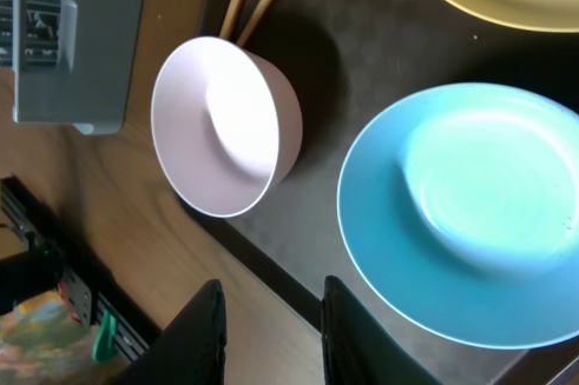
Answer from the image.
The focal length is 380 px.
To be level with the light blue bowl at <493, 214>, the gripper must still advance 10.1cm.
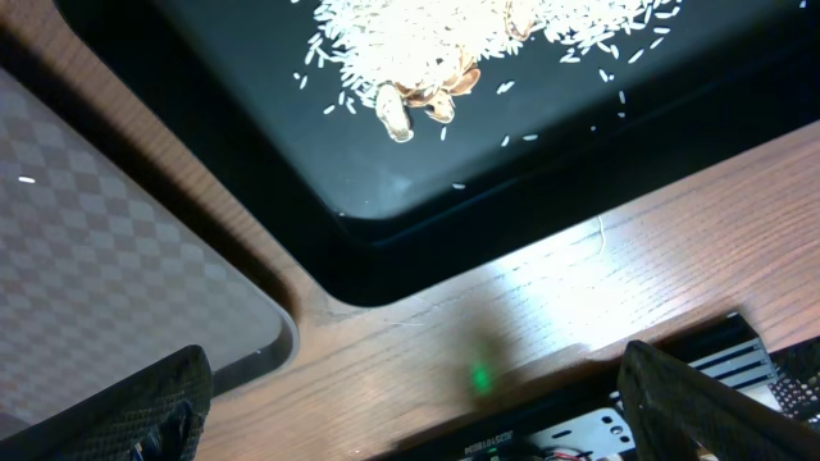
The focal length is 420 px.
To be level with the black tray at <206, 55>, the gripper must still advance 12.1cm.
